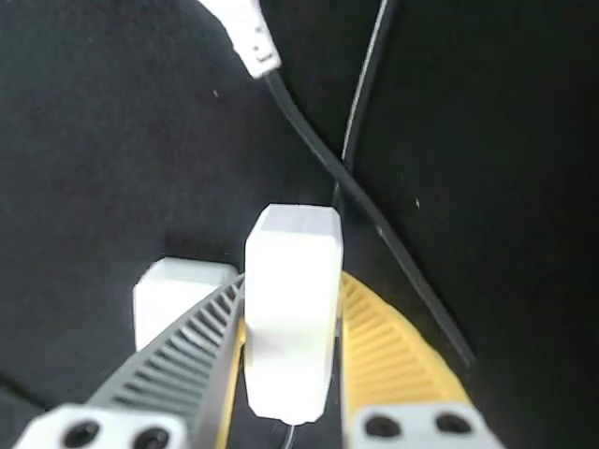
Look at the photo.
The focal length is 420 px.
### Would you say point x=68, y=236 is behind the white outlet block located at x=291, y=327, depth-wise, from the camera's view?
Yes.

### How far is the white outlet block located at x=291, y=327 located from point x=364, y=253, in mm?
The distance is about 57 mm.

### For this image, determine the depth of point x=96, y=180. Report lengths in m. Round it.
Maybe 0.15 m.

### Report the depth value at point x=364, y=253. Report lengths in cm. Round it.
It's about 16 cm away.

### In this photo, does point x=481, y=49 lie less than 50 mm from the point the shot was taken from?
No.

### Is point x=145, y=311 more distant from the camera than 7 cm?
Yes.

